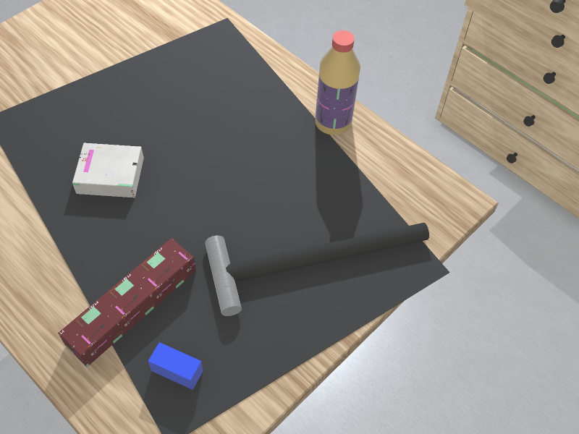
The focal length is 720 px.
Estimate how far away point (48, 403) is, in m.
1.644
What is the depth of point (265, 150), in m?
1.096
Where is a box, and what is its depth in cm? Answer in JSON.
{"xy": [127, 301], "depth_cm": 90.7}
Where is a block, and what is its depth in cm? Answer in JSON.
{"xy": [176, 365], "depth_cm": 86.9}
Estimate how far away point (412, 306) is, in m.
1.807
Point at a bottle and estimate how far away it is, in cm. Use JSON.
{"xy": [337, 85], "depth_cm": 102.6}
